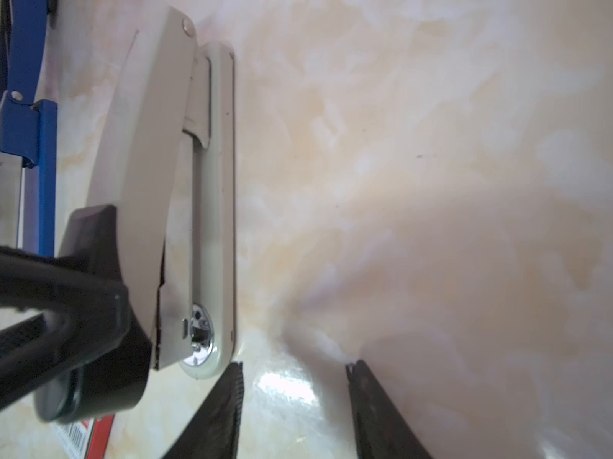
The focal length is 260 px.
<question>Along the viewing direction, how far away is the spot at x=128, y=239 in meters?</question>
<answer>0.084 m</answer>
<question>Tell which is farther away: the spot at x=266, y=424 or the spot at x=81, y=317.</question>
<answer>the spot at x=266, y=424</answer>
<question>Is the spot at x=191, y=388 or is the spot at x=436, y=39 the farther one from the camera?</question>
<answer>the spot at x=191, y=388</answer>
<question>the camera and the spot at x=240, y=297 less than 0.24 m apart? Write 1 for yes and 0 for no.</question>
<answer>1</answer>
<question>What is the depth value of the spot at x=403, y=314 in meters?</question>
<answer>0.093 m</answer>
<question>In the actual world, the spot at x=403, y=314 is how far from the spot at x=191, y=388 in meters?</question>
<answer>0.113 m</answer>
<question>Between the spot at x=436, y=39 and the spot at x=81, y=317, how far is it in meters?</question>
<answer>0.138 m</answer>
